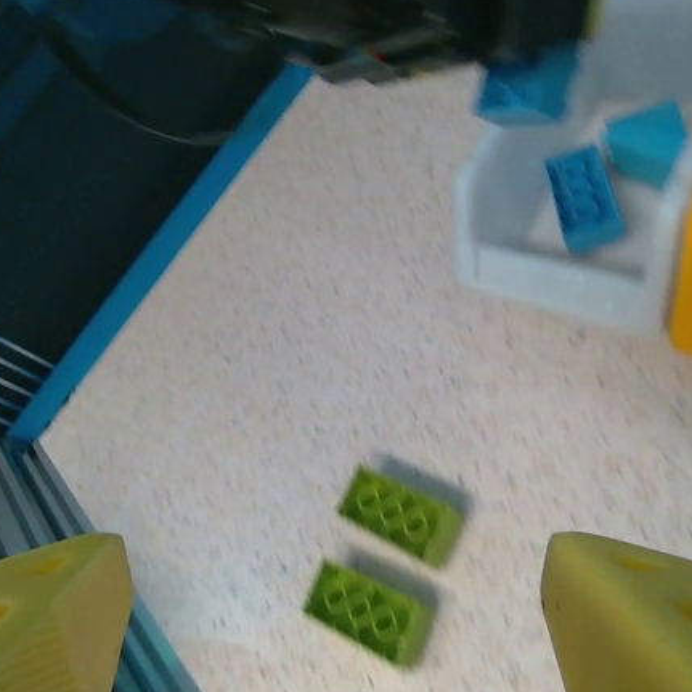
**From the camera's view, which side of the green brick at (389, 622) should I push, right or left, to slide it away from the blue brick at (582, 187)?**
Right

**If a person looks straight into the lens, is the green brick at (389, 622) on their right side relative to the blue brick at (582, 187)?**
Yes

